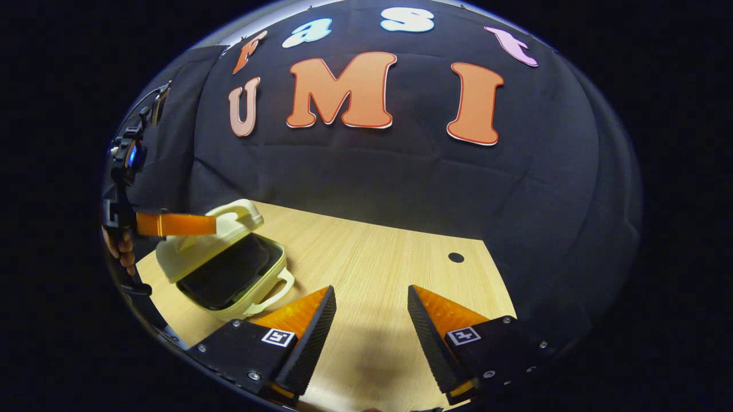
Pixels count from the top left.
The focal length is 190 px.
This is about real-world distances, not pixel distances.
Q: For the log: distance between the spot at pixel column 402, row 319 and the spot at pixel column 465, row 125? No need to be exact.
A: approximately 56cm
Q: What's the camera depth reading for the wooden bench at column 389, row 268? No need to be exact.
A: approximately 49cm
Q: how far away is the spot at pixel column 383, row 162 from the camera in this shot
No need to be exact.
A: approximately 53cm
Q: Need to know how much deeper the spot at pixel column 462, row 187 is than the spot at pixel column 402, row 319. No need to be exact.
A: approximately 17cm
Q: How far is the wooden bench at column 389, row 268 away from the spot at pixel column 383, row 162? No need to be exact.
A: approximately 34cm
